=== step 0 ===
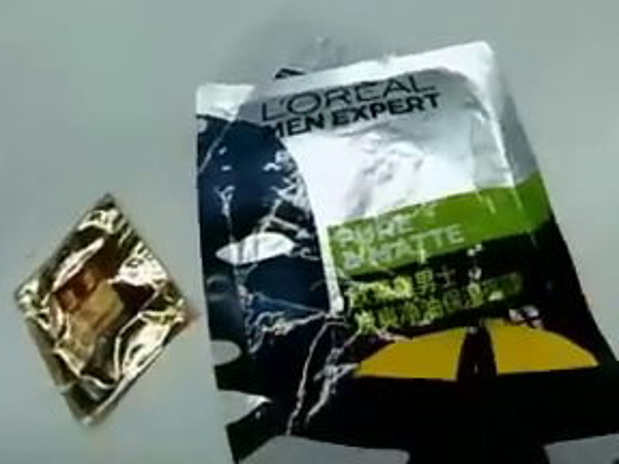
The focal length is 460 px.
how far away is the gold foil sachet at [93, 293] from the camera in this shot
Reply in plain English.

Depth: 0.163 metres.

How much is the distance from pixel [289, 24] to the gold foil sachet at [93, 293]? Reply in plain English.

Close to 0.146 metres.

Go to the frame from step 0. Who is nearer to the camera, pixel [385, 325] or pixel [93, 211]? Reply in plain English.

Pixel [385, 325] is the nearer one.

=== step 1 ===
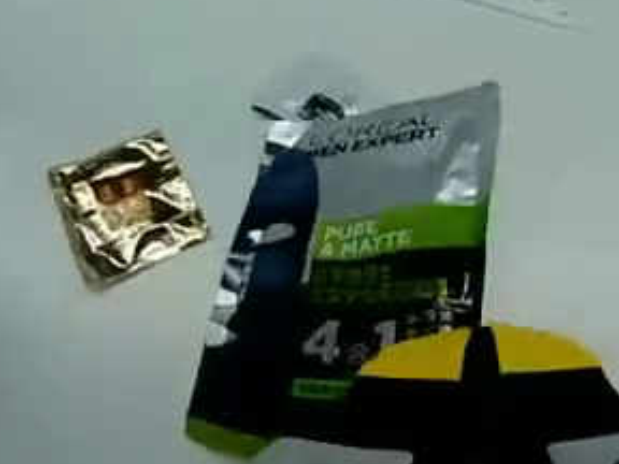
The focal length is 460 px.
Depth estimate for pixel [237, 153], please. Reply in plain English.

Somewhere near 0.229 metres.

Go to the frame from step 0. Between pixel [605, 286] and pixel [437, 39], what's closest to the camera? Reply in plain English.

Closer: pixel [605, 286]

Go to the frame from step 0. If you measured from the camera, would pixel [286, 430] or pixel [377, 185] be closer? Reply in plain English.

The nearer one is pixel [286, 430].

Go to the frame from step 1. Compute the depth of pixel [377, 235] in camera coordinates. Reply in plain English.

Estimated at 0.165 metres.

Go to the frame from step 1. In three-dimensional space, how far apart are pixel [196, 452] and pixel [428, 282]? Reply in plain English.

~0.114 metres

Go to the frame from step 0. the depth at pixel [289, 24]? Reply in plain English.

Roughly 0.198 metres.

